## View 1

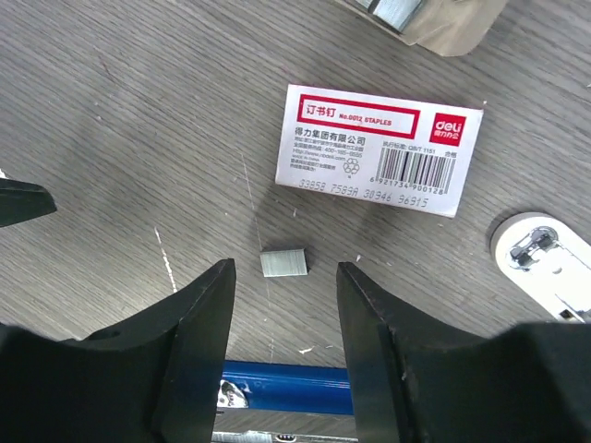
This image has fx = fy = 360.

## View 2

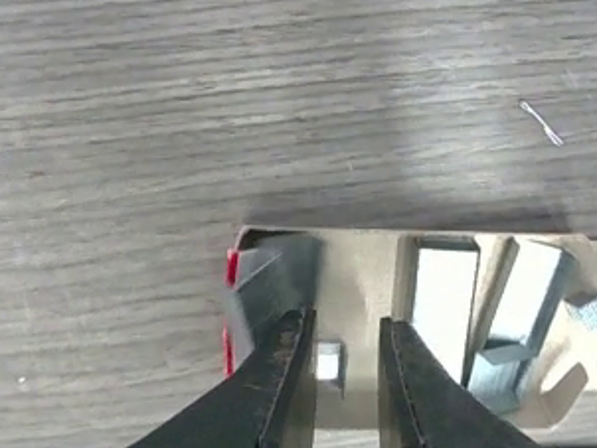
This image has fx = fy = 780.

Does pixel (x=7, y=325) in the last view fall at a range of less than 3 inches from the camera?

No

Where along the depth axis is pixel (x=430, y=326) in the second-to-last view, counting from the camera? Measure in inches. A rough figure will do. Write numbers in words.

Three inches

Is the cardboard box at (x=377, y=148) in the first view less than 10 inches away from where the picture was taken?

Yes

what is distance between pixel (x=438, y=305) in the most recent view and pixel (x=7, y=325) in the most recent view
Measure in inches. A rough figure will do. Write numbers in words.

Three inches

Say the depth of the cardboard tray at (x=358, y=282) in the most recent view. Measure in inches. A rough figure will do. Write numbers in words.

Six inches

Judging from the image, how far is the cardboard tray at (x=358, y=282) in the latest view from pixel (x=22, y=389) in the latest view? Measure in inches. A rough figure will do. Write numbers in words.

Three inches

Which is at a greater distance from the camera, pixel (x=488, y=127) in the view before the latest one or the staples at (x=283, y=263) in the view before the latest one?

The staples at (x=283, y=263) in the view before the latest one

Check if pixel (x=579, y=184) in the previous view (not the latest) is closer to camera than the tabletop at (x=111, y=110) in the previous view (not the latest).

Yes

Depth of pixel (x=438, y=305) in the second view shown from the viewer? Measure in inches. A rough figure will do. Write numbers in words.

Six inches

